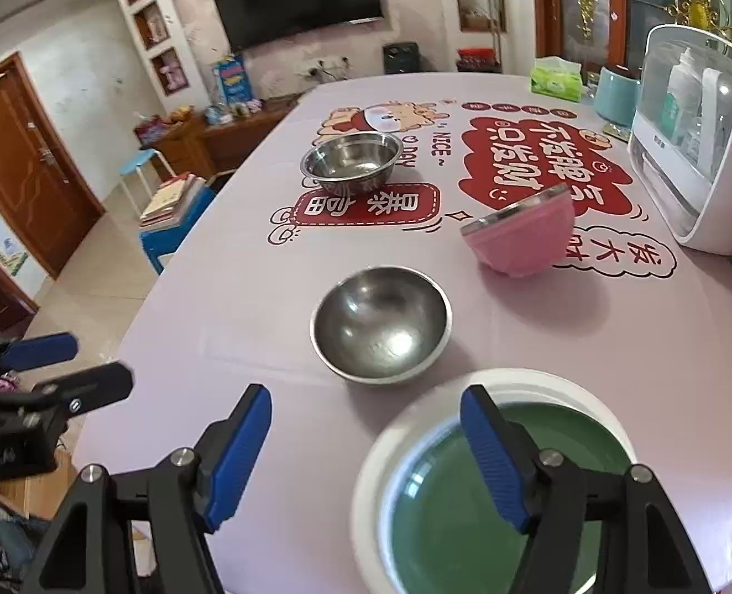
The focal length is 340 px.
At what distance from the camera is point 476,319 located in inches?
12.29

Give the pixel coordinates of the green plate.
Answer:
(453, 522)

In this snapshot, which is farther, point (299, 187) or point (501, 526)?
point (299, 187)

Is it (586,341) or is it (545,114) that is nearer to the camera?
(586,341)

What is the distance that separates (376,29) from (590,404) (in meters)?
2.244

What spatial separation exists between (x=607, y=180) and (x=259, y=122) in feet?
6.759

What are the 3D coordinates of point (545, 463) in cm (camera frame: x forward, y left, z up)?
(7.2, -4.7, -4.4)

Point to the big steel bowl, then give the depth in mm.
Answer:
(352,160), 511 mm

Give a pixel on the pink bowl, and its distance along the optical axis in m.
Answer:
(522,240), 0.264 m

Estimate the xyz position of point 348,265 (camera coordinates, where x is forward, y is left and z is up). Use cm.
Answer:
(38.6, 2.1, 3.6)

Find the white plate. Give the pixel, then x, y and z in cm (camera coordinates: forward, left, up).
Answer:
(370, 489), at (21.7, -0.3, -13.9)

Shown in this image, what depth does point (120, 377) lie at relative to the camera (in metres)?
0.124

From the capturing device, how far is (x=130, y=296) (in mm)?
1656

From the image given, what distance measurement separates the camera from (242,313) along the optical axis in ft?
1.219

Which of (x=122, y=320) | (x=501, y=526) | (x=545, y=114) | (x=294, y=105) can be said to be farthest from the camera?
(x=294, y=105)

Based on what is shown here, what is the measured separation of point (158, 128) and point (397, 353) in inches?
101.91

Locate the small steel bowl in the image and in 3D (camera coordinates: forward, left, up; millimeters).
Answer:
(381, 326), at (287, -13, -25)

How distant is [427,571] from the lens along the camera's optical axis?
164 millimetres

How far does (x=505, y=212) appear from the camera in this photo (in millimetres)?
257

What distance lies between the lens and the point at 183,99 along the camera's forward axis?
203.0cm

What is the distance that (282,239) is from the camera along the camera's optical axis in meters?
0.439

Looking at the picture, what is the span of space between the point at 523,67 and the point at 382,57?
880 millimetres
